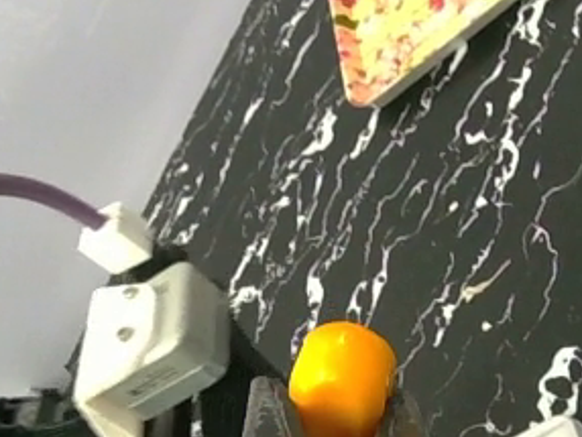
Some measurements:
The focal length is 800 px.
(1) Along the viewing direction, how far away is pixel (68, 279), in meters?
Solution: 0.834 meters
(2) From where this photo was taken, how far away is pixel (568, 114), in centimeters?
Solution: 45.1 centimeters
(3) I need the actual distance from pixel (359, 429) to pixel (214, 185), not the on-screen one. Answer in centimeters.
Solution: 62.2 centimeters
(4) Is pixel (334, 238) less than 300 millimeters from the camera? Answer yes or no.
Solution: no
